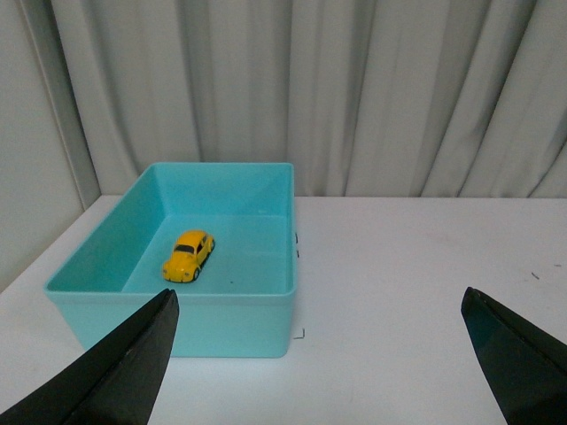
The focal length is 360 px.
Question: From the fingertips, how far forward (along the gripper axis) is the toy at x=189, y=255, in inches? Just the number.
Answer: 12.1

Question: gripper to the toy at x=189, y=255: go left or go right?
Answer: left

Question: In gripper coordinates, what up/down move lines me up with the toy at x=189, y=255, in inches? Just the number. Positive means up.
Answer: -8.3

